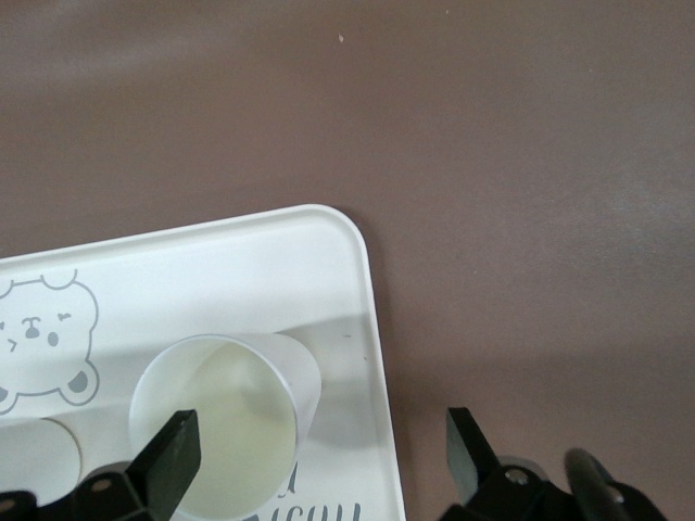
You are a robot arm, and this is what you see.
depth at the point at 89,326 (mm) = 276
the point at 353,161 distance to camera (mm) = 255
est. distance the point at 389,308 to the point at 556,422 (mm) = 111
